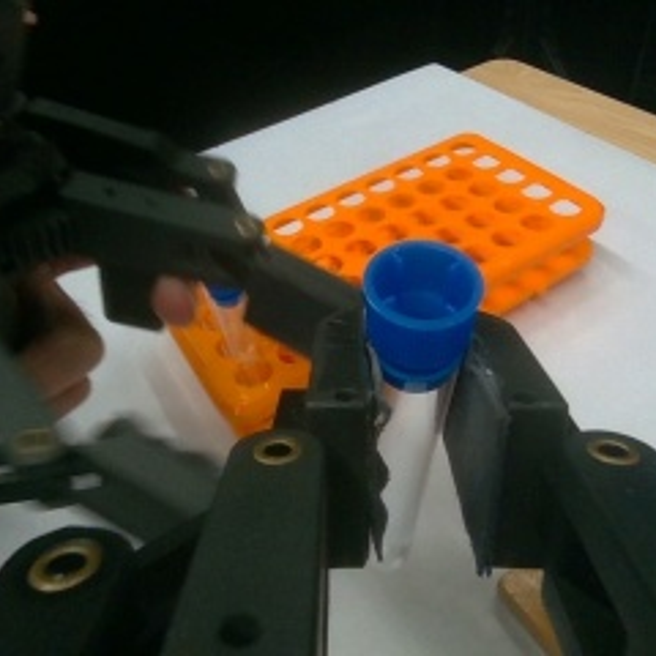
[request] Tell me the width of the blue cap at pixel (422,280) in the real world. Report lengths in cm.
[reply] 1.2
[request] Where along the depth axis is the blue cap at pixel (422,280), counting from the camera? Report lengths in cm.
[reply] 7.3
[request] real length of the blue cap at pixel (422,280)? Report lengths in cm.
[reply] 1.9
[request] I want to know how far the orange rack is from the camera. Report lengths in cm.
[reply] 35.9
